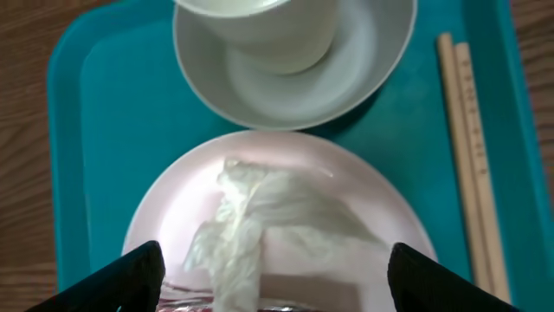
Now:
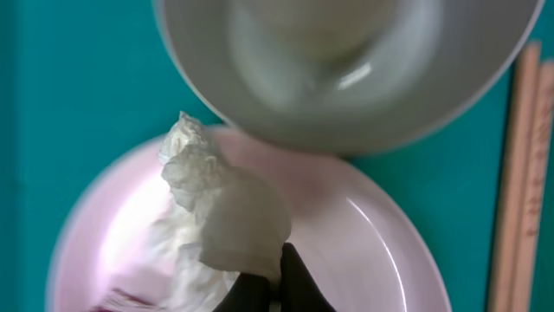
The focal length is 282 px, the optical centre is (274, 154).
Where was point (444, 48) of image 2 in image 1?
[377, 47]
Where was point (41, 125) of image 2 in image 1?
[100, 162]
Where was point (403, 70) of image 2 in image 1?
[356, 69]
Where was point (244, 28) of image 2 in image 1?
[239, 63]
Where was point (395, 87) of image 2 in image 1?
[352, 81]
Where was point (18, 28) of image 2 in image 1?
[81, 95]
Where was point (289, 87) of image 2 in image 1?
[278, 98]
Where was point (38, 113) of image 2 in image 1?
[97, 154]
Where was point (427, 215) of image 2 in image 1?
[401, 174]
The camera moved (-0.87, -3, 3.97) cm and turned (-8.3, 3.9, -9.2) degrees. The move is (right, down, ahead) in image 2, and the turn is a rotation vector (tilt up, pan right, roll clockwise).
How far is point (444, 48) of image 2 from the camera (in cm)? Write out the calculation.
In image 1: (377, 47)
Lens distortion: small
Without the rotation = (377, 47) rotated by (8.3, -3.9, 9.2) degrees = (381, 18)
Disparity in x = 381 - 444 = -63 px
Pixels from centre = 381 - 274 = 107 px
Depth = (focal length · move right - pixels from centre · move ahead) / disparity = (282 · (-0.87) - 107 · 3.97) / (-63) = (-245.34 - 424.79) / (-63) = -670.13 / (-63) = 10.6 cm
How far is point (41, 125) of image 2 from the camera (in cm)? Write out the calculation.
In image 1: (100, 162)
Lens distortion: small
Without the rotation = (100, 162) rotated by (8.3, -3.9, 9.2) degrees = (74, 89)
Disparity in y = 89 - 125 = -36 px
Pixels from centre = 89 - 154 = -65 px
Depth = (focal length · move down - pixels from centre · move ahead) / disparity = (282 · (-3) - (-65) · 3.97) / (-36) = (-846 - (-258.05)) / (-36) = -587.95 / (-36) = 16.3 cm
